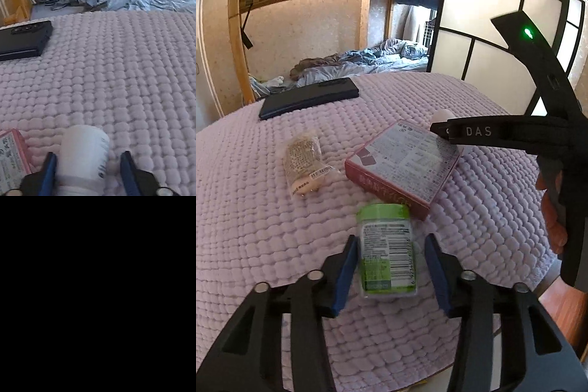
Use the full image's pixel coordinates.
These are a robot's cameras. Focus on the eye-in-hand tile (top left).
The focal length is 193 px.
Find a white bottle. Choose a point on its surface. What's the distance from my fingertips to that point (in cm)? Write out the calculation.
Where the fingertips would meet: pixel (91, 166), depth ≈ 12.9 cm
White bottle: pixel (82, 171), depth ≈ 9.9 cm
Forward = object depth - fingertip depth = 9.9 - 12.9 = -3.0 cm
Right of the fingertips ≈ -0.5 cm
Down from the fingertips ≈ -0.6 cm
Straight-line distance = √(forward² + right² + down²) = √((-3.0)² + (-0.5)² + (-0.6)²) = 3.1 cm
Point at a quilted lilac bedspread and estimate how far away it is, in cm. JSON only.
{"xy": [161, 90], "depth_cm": 17.1}
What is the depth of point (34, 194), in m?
0.078
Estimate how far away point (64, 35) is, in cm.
24.5
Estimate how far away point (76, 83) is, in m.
0.189
